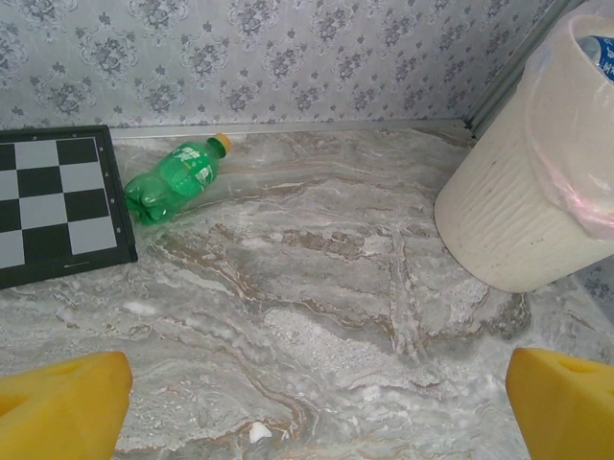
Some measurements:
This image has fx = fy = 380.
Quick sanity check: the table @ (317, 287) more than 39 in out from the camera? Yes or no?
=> No
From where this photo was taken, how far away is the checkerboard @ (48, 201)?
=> About 15.6 in
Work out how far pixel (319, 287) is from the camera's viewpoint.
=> About 19.0 in
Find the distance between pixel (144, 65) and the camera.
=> About 19.1 in
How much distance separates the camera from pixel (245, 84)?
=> About 22.3 in
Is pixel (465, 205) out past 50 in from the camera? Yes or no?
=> No
